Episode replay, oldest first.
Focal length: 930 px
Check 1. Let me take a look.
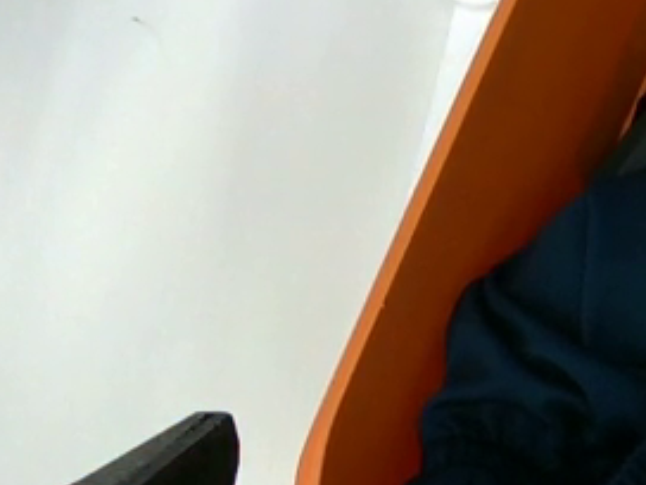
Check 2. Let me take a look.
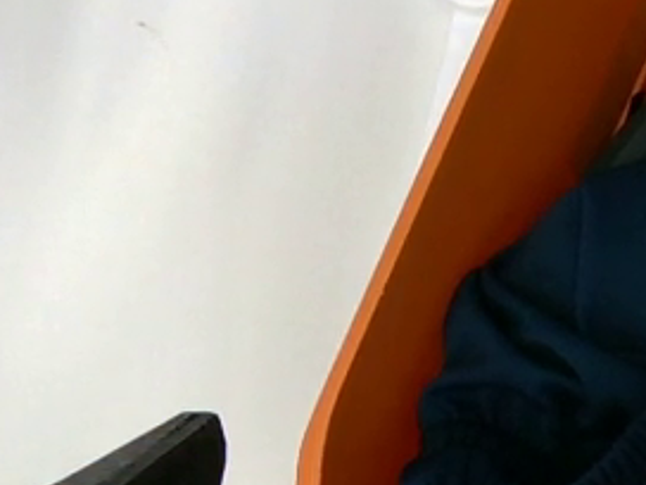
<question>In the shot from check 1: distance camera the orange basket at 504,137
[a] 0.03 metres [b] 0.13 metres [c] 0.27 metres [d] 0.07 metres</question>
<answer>c</answer>
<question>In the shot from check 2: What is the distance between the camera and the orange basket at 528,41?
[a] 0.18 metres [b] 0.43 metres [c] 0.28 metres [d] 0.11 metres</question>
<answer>c</answer>
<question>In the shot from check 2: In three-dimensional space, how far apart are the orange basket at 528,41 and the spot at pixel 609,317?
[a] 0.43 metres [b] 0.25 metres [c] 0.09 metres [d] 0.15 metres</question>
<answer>c</answer>
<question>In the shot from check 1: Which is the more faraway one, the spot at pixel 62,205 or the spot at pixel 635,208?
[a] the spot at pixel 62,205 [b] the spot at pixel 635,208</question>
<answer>a</answer>
